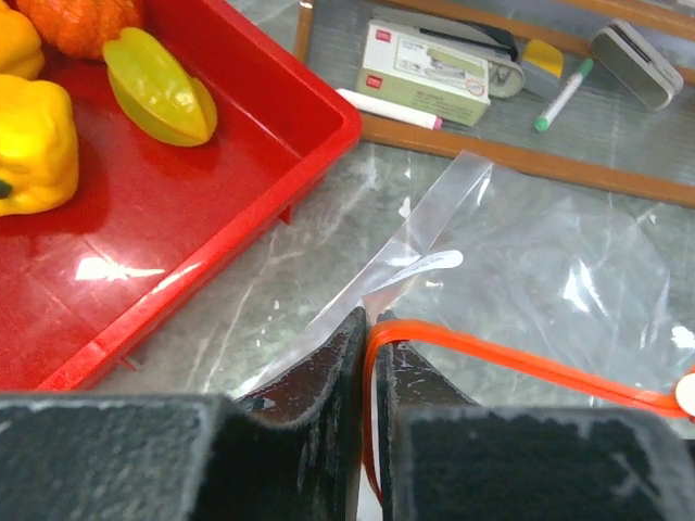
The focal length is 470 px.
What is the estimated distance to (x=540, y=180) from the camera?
43.5 cm

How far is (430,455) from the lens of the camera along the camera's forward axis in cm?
3.1

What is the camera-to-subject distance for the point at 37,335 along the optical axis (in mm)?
313

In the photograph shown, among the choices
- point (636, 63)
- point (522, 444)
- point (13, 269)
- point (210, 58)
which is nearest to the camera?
point (522, 444)

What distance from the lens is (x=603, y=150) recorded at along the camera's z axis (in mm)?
465

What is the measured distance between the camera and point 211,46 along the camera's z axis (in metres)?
0.376

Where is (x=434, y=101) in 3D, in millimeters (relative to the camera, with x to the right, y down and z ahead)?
(76, -136, 396)

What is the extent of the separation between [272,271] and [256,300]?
0.080ft

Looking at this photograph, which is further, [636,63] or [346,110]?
[636,63]

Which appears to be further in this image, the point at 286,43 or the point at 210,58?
the point at 286,43

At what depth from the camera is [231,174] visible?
0.379m

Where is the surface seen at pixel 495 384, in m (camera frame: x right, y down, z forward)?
(0.115, 0.097, 0.354)

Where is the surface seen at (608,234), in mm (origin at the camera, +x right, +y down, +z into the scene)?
(249, -24, 425)

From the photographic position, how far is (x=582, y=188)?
17.38 inches

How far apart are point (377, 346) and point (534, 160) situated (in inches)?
14.43

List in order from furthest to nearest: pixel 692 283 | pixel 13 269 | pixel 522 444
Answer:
1. pixel 692 283
2. pixel 13 269
3. pixel 522 444

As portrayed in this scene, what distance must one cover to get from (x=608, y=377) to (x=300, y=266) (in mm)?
270

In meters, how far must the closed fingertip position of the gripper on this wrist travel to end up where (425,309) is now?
0.230

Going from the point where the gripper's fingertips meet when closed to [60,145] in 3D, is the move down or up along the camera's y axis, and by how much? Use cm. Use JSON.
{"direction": "up", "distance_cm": 8.9}

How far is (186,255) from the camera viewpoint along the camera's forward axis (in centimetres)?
34.8

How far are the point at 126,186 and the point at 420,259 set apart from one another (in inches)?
9.10

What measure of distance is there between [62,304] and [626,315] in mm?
440

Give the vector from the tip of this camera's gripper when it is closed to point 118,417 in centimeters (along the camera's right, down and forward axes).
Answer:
(-2.4, -0.7, -11.4)

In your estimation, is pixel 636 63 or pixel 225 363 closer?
pixel 225 363

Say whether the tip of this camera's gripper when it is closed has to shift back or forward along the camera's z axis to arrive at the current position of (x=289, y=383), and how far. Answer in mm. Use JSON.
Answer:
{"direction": "back", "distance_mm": 62}

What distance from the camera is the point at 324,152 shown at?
0.312 metres

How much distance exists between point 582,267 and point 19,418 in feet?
1.436
